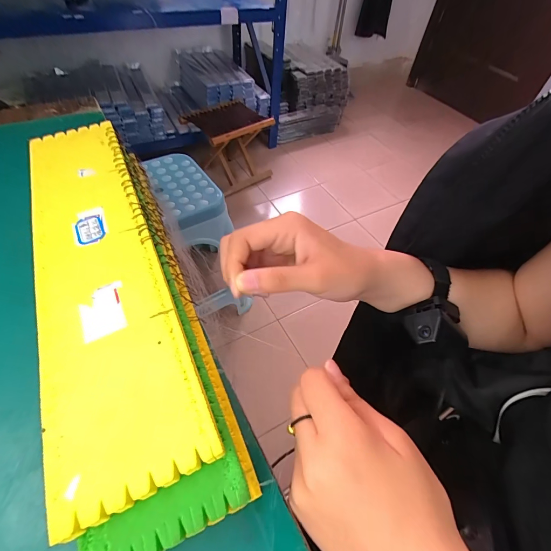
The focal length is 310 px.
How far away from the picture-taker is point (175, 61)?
1625 millimetres

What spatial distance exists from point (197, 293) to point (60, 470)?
35.2cm

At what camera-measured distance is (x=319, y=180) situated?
174.1 cm

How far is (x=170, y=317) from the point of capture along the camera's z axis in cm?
19.6

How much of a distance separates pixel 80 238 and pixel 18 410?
12.2cm

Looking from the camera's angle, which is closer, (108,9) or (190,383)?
(190,383)

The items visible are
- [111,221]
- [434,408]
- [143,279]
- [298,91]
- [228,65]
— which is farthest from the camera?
[298,91]

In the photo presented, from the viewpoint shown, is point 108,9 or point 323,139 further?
point 323,139

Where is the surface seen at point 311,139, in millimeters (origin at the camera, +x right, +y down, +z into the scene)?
(237, -895, 2042)

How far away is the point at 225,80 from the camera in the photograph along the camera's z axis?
1.521 meters

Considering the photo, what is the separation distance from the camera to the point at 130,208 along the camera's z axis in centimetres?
25.3

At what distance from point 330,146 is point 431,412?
194.7 cm

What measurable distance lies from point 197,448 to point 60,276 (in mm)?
151

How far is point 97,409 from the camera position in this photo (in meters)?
0.164

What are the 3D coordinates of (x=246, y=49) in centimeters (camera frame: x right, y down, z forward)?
(-17.1, -134.0, 183.7)

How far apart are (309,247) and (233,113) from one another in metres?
1.508

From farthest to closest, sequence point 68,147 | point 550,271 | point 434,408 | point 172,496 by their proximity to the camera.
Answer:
point 434,408
point 68,147
point 550,271
point 172,496

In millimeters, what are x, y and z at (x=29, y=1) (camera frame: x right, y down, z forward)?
(-940, -1045, 1181)

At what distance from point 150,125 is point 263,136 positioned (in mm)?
719

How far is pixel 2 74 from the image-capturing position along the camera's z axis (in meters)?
1.363

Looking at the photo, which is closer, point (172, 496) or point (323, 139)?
point (172, 496)

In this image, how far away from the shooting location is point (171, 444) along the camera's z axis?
0.155 m

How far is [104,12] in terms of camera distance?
1.089 meters
